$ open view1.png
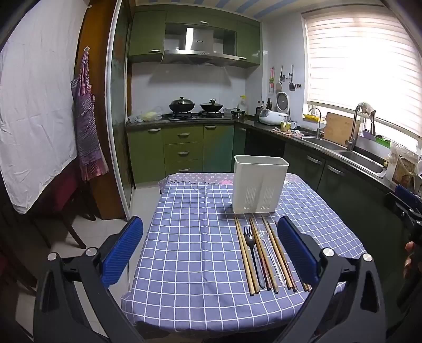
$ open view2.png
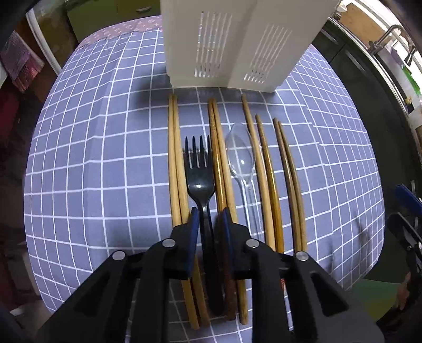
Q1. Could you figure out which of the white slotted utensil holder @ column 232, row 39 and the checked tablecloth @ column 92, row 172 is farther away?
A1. The checked tablecloth

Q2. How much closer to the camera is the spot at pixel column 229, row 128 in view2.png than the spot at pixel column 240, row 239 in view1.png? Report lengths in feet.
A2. 0.7 feet

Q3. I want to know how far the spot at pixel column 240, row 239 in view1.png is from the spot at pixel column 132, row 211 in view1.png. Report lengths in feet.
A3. 4.8 feet

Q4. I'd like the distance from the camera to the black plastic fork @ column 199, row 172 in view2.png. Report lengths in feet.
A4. 0.5 feet

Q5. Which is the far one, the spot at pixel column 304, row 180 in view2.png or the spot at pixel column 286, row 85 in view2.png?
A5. The spot at pixel column 286, row 85 in view2.png

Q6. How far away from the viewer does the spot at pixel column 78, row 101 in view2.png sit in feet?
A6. 0.5 feet

